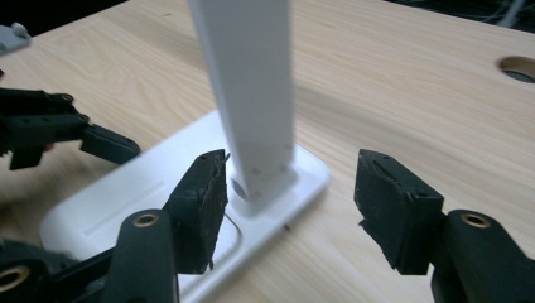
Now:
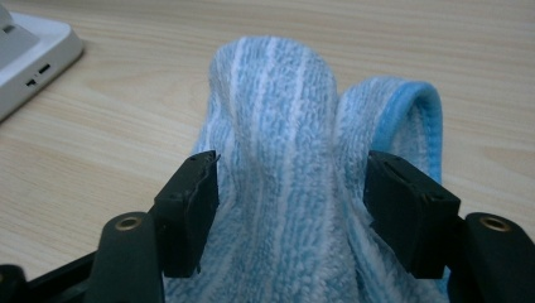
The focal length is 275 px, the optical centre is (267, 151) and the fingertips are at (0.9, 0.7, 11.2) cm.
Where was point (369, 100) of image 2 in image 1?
out of view
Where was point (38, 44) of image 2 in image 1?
[299, 184]
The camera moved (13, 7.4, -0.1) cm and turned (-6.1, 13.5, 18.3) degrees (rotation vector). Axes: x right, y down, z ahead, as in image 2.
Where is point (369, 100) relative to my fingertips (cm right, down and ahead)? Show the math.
Match in image 1: out of view, so can't triangulate
Estimated depth ≈ 11.9 cm
Right of the camera = (x - centre x) · depth / focal length = (369 - 267) · 11.9 / 275 = 4.4 cm
Down from the camera = (y - centre y) · depth / focal length = (100 - 151) · 11.9 / 275 = -2.2 cm
From the fingertips = (right, down, depth) - fingertips = (4.4, -2.2, 11.9) - (0.9, 0.7, 11.2) = (3.5, -2.9, 0.7) cm
Would closing now pinch that exact spot? no
